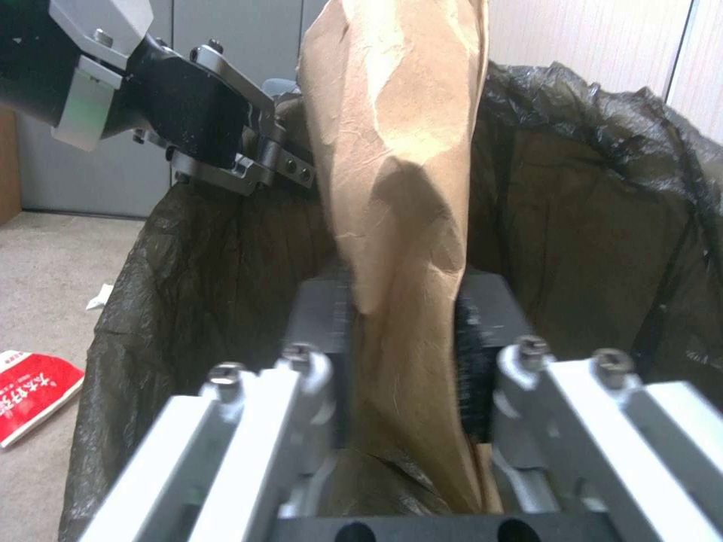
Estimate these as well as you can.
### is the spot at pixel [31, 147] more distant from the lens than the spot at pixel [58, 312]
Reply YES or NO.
YES

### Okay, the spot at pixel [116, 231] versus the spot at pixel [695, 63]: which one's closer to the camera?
the spot at pixel [695, 63]

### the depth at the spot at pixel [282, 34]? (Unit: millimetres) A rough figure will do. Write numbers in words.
one thousand six hundred one millimetres

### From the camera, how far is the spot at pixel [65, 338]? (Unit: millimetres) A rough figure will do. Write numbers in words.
seven hundred four millimetres

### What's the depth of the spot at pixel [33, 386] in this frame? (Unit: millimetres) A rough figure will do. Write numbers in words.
five hundred sixty-nine millimetres

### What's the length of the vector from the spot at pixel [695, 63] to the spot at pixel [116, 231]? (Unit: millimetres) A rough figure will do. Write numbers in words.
one thousand six hundred fifty-one millimetres

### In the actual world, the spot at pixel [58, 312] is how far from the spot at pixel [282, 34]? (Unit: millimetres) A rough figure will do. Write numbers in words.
one thousand two hundred twenty-two millimetres

